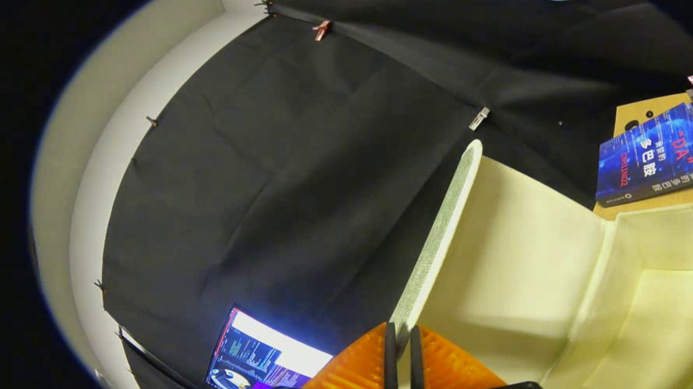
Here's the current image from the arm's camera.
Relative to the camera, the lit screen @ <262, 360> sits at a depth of 59 centimetres.
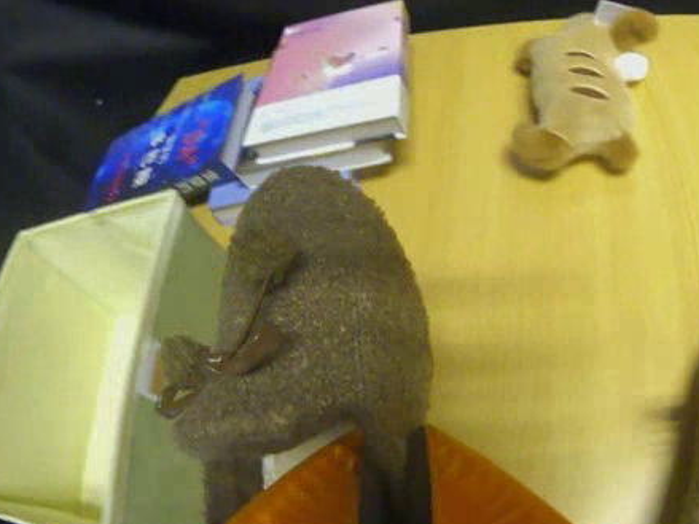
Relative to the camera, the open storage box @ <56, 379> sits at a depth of 43 centimetres.
